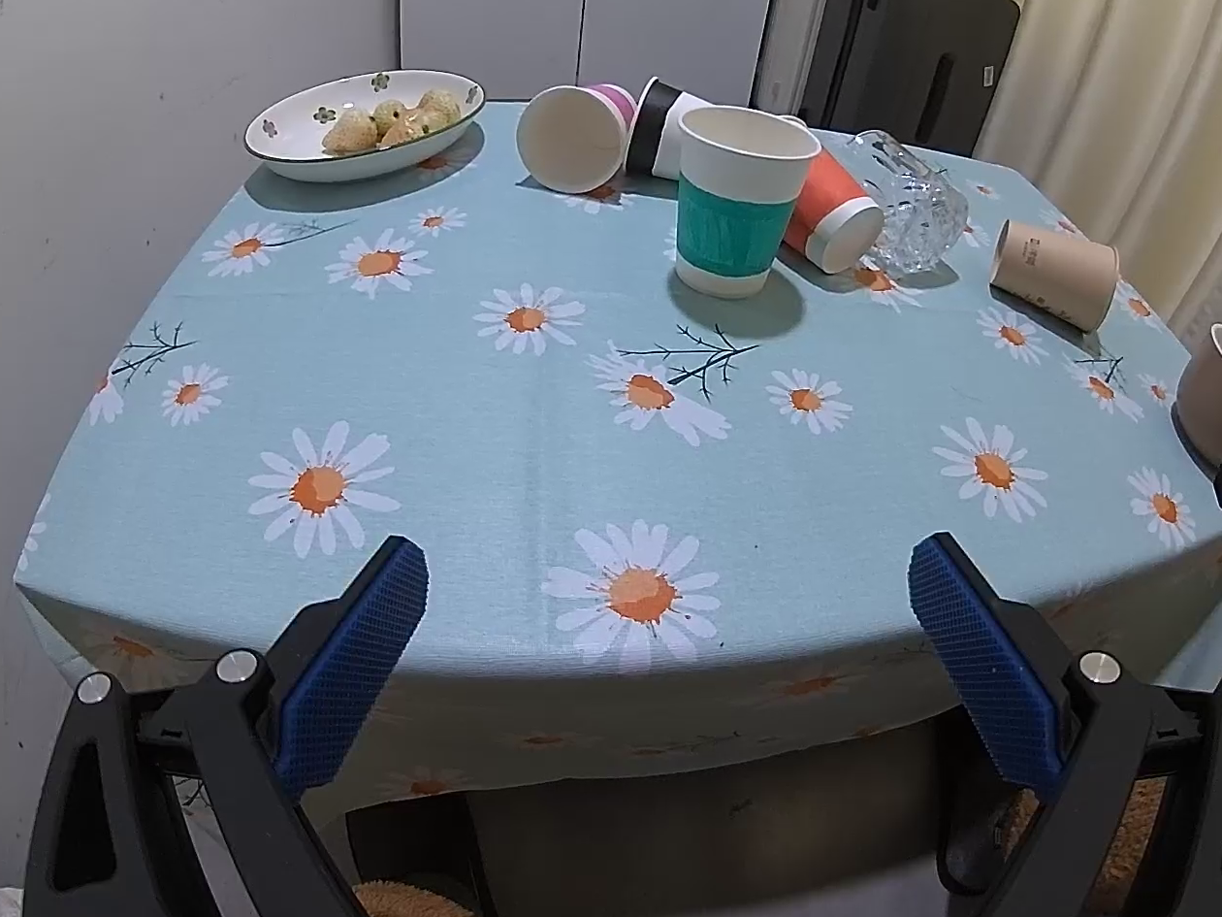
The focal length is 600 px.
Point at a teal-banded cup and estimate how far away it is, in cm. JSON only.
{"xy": [747, 162], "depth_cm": 27.0}
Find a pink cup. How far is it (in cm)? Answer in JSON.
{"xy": [574, 131], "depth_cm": 37.7}
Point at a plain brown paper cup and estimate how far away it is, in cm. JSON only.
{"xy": [1065, 276], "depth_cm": 35.3}
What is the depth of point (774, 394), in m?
0.286
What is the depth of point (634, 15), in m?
1.411
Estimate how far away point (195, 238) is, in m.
0.630
